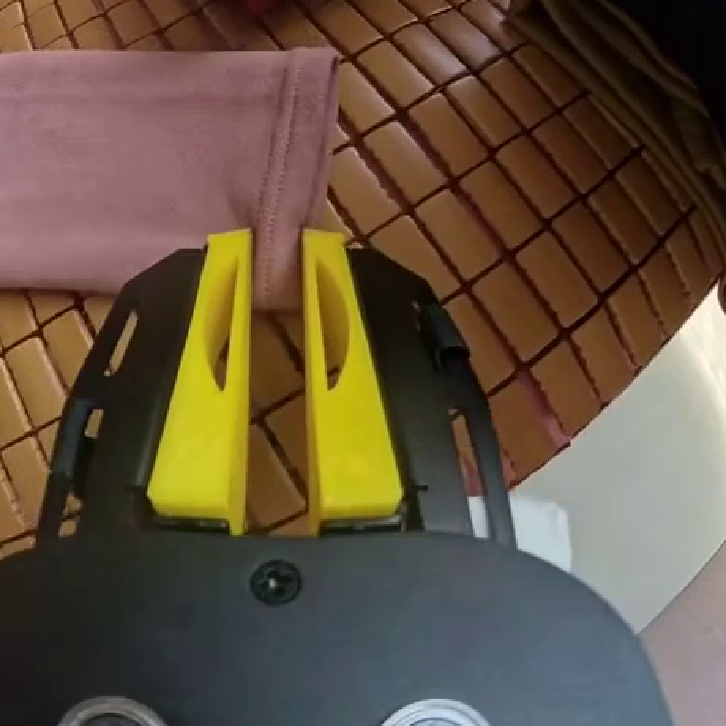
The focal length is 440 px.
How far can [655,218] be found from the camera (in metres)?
0.182

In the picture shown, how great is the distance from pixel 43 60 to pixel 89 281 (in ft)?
0.385

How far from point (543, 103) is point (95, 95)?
0.214 metres

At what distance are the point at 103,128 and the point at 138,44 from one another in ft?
0.211

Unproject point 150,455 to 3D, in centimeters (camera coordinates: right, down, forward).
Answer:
(-3.3, 1.6, 6.7)

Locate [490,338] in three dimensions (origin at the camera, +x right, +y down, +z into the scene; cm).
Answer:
(5.0, -0.8, 17.3)

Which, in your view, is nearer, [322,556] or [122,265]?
[322,556]

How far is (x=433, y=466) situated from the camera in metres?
0.073

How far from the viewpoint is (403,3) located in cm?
17.8

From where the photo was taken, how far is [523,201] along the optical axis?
17.7 cm

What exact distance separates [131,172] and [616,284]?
0.214m

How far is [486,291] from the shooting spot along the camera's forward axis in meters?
0.174

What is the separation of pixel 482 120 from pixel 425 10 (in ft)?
0.238

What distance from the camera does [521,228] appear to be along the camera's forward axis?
6.92 inches

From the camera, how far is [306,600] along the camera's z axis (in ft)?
0.171

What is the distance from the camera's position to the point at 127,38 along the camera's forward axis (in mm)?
165

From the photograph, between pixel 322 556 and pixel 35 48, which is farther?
pixel 35 48

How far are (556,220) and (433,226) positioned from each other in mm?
56

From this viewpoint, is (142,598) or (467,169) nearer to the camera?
(142,598)

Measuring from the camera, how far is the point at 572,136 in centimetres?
18.0

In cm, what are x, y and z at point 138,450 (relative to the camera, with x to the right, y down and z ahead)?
(-3.5, 1.6, 6.6)
